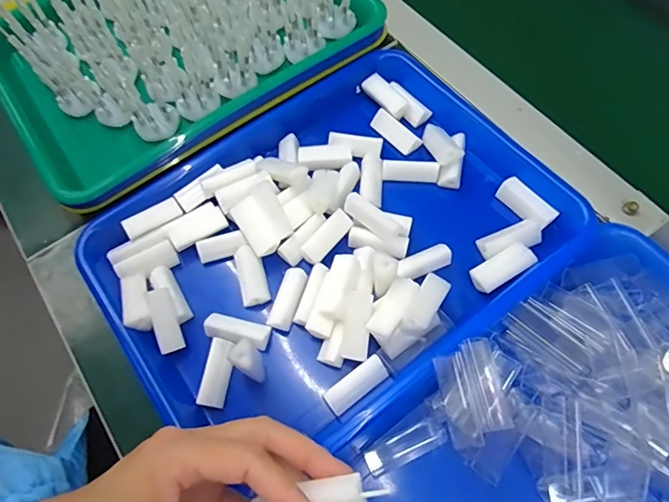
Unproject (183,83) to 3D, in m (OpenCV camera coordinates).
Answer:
(-0.132, -0.146, 0.405)

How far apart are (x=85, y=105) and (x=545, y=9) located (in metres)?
1.00

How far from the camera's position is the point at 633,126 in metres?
1.07

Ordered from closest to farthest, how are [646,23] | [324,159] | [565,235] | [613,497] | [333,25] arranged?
1. [613,497]
2. [565,235]
3. [324,159]
4. [333,25]
5. [646,23]

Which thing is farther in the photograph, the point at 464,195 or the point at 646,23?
the point at 646,23

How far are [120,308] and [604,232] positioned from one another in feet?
1.16

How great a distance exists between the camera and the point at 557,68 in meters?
1.06

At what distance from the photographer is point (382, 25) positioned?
42.8 cm

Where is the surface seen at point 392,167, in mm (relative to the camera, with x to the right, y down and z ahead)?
(48, -70, 392)

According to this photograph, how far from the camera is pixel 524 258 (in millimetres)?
347

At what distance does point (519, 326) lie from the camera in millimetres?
334

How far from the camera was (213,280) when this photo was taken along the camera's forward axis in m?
0.37

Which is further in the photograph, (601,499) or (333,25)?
(333,25)

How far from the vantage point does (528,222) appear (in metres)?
0.37

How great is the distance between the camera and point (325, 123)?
0.43 meters

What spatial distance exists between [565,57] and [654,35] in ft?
0.60

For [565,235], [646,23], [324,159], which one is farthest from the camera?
[646,23]

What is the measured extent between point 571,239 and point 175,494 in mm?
303

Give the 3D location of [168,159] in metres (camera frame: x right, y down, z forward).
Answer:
(-0.136, -0.075, 0.378)

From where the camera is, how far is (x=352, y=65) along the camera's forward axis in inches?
16.75

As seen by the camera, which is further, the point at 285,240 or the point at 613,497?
the point at 285,240

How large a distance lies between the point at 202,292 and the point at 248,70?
0.20m

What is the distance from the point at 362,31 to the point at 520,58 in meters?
0.80
